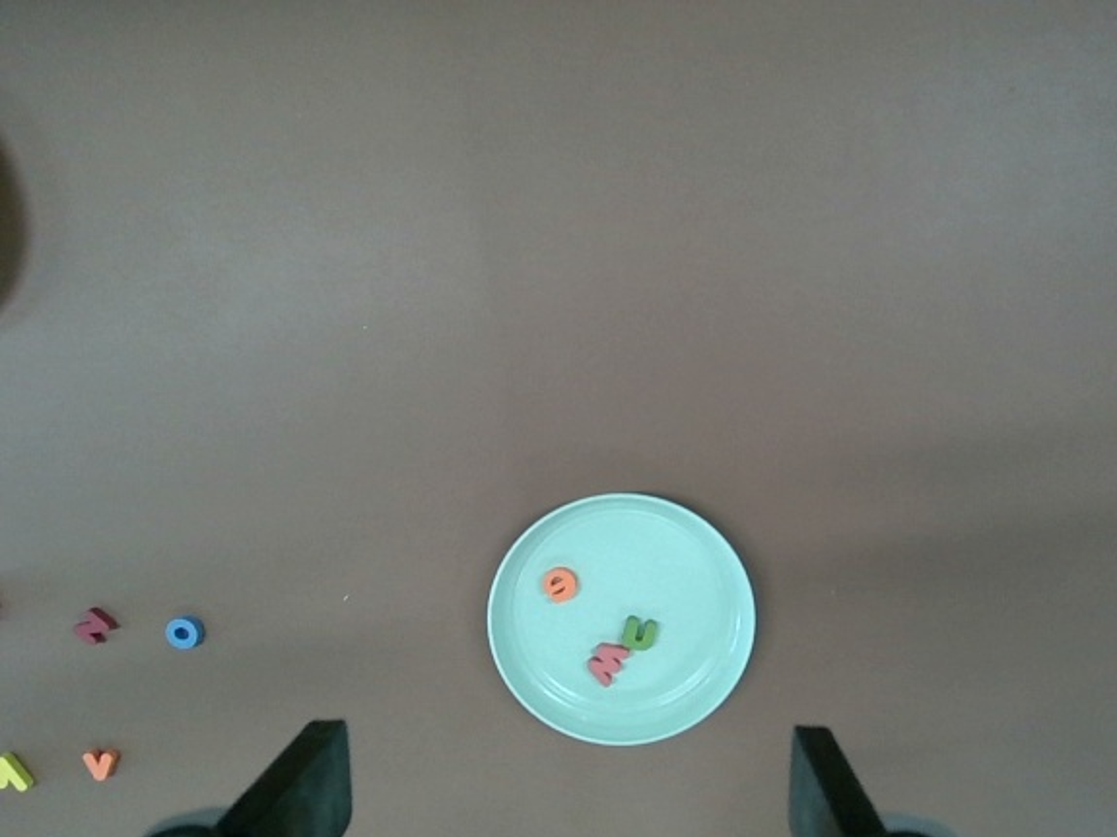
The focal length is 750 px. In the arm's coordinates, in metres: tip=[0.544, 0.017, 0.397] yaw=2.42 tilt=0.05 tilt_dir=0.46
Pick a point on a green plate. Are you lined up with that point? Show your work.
Green plate: pixel (678, 564)
Spot straight below the gripper: (616, 462)
Gap right in the image ≈ 0.045 m
Gap up in the image ≈ -0.077 m
Image right, in the arm's axes = (cos(yaw), sin(yaw)) = (cos(2.42), sin(2.42)) = (-0.751, 0.661)
Image up, in the arm's axes = (-sin(yaw), cos(yaw)) = (-0.661, -0.751)
Move = gap right × image right + gap up × image up = 0.045 × (-0.751, 0.661) + (-0.077) × (-0.661, -0.751) = (0.017, 0.088) m
Target = tip + move = (0.544, 0.017) + (0.017, 0.088) = (0.561, 0.105) m
Length of the move = √(0.017² + 0.088²) = 0.090 m
Lined up (within 0.02 m)? 0.090 ≥ 0.02, so no
